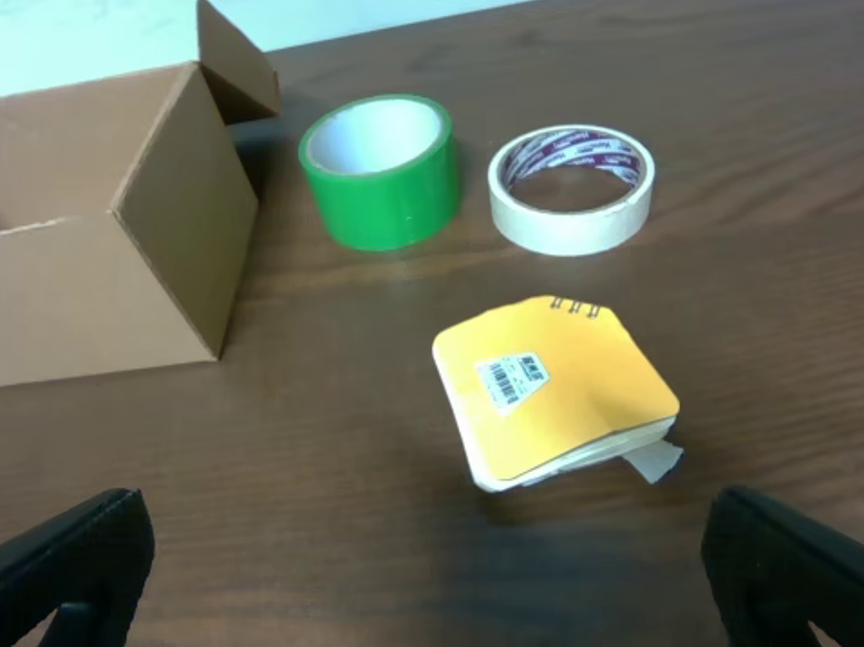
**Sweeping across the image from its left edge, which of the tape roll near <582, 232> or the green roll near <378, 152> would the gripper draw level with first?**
The green roll.

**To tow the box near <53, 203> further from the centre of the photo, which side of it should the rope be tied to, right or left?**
Left.

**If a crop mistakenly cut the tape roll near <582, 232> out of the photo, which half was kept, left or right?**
Left.

